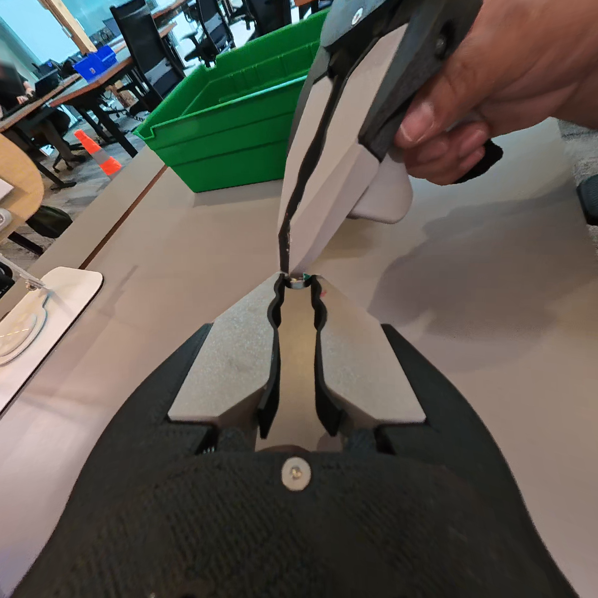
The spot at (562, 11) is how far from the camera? around 0.095 m
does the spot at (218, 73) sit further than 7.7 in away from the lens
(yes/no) yes
